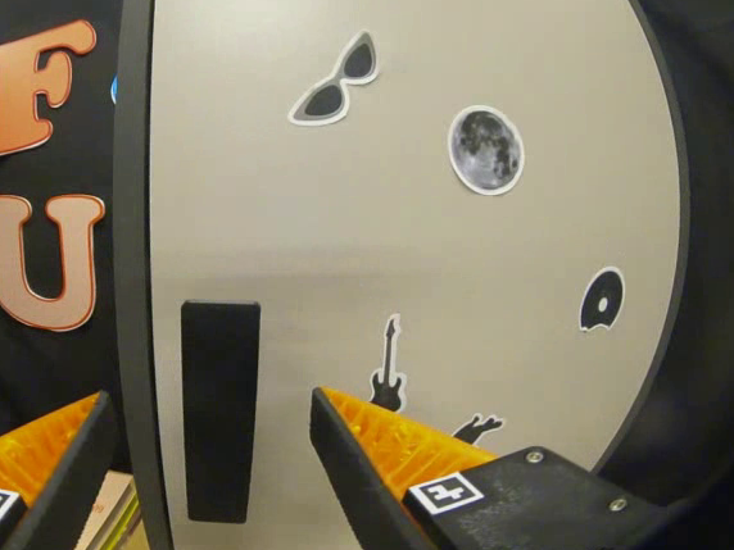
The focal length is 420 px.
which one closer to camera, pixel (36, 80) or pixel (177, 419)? pixel (177, 419)
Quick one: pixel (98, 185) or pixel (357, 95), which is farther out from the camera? pixel (98, 185)
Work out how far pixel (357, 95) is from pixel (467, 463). 16.2 centimetres
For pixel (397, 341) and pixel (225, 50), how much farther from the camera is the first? 4.3 centimetres
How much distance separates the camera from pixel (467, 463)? 10.7 centimetres
